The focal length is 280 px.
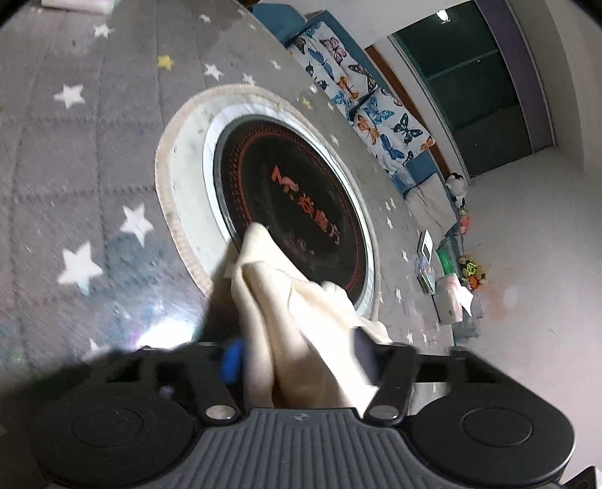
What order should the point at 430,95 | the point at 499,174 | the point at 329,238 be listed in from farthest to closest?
the point at 499,174 > the point at 430,95 > the point at 329,238

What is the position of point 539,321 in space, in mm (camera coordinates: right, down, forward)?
(1950, 469, 1658)

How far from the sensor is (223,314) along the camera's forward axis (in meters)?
0.17

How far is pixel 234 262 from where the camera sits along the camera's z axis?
7.61 inches

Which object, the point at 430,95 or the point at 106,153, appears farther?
the point at 430,95

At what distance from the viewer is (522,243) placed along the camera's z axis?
2088 millimetres

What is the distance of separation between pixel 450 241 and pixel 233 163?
108.06 inches

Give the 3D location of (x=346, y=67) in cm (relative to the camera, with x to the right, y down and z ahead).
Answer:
(28.6, -129.4, 148.3)

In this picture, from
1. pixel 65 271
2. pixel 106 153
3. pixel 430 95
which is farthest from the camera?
pixel 430 95

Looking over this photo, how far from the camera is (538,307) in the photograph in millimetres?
1722

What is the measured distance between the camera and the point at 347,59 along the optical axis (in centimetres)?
145.5

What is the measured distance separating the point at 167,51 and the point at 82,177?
174mm

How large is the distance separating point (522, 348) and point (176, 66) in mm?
2544

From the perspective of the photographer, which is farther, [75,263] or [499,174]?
[499,174]

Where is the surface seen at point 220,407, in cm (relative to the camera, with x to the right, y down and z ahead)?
(-2.1, 3.6, 6.2)

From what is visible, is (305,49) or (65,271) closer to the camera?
(65,271)

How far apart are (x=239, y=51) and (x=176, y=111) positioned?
0.20 m

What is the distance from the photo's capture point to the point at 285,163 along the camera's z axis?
290mm

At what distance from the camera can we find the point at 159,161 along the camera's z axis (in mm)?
161

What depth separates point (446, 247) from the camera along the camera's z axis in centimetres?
245.5

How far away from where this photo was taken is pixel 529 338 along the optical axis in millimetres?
1657

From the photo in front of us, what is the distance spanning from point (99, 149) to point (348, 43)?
199.6cm

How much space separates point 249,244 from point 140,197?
0.271 feet
